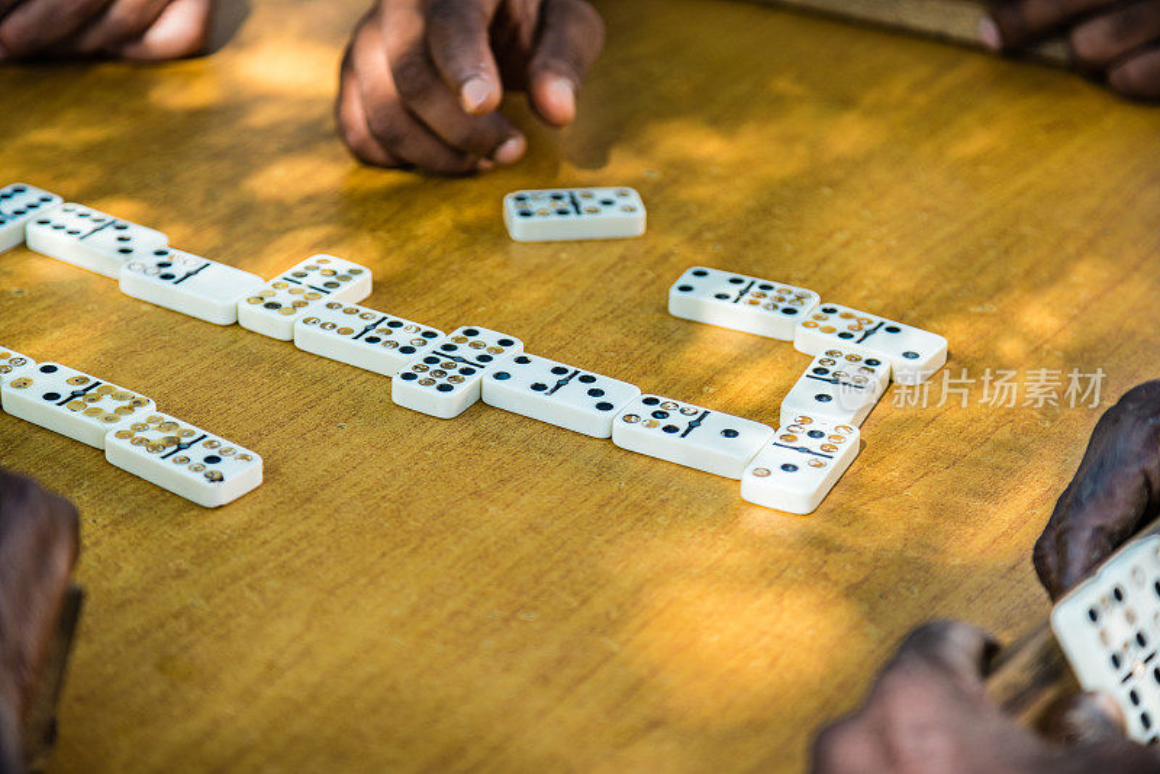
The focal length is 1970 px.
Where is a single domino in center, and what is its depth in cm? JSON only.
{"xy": [689, 435], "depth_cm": 59.8}
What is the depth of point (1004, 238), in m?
0.736
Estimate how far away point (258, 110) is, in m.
0.825
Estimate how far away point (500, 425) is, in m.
0.617
